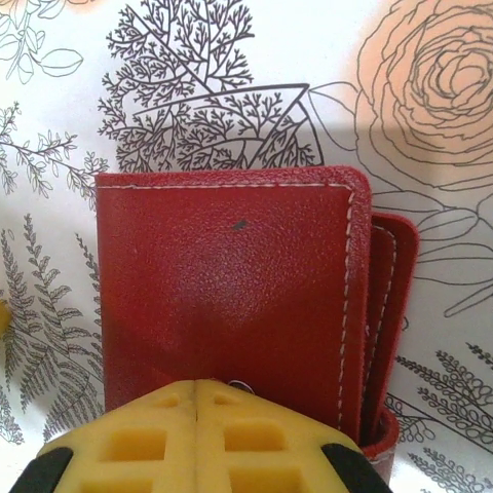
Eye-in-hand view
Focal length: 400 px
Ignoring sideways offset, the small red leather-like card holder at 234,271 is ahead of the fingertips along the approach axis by 6mm.
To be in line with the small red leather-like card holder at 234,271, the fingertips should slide 8mm right.
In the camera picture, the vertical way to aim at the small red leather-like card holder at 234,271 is up.
